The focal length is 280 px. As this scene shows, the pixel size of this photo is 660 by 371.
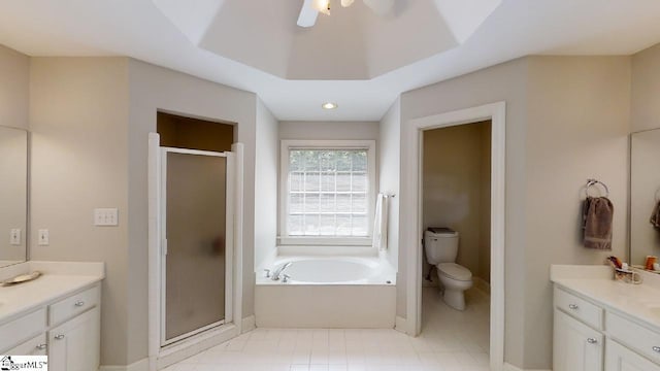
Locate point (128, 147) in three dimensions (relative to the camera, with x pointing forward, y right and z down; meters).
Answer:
(2.09, -1.49, -0.28)

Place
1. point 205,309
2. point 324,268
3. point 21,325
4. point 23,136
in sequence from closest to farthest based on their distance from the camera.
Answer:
point 21,325
point 23,136
point 205,309
point 324,268

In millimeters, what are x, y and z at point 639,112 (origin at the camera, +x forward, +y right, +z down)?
(1971, 2161, -507)

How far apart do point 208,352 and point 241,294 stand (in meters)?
0.53

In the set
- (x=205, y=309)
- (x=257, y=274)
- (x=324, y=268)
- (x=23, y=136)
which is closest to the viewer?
(x=23, y=136)

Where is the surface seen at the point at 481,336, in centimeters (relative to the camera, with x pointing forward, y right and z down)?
(273, 146, 146)

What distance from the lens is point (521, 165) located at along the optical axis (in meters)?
2.05

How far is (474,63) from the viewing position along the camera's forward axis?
83.4 inches

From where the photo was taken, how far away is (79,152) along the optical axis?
208cm

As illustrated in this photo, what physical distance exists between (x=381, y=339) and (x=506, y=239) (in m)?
1.44

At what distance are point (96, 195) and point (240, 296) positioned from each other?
4.78ft

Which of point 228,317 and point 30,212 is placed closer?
point 30,212

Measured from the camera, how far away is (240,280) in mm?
2703

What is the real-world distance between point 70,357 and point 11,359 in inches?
14.5

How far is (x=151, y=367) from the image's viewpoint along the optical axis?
7.10 ft

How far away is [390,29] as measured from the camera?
209 cm

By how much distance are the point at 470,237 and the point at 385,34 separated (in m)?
3.08

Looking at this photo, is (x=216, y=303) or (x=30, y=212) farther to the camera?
(x=216, y=303)

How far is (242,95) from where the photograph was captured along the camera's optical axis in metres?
2.76

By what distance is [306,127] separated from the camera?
13.3 feet

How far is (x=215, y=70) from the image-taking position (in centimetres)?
230

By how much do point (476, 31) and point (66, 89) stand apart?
285 cm

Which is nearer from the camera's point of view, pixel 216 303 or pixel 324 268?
pixel 216 303
